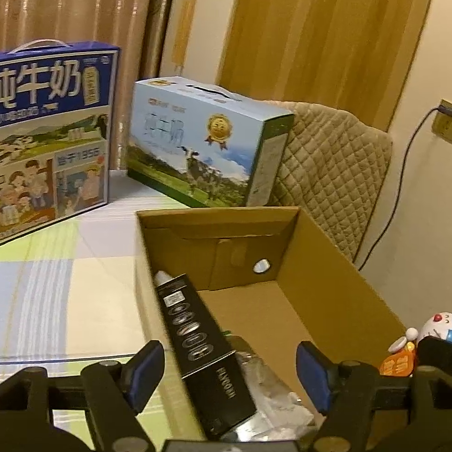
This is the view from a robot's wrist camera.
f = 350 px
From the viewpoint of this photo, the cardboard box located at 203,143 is 546 millimetres away.
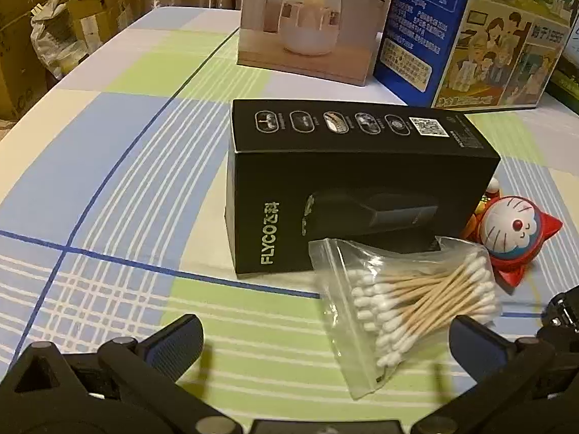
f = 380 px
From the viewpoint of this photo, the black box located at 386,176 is 165 millimetres away.
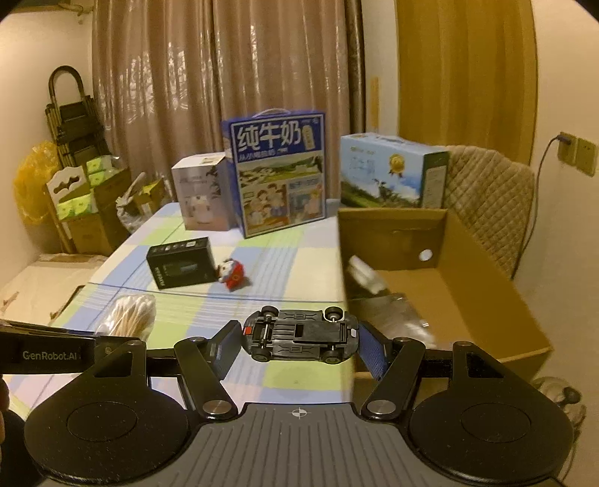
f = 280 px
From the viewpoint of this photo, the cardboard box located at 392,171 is 615 millimetres away.
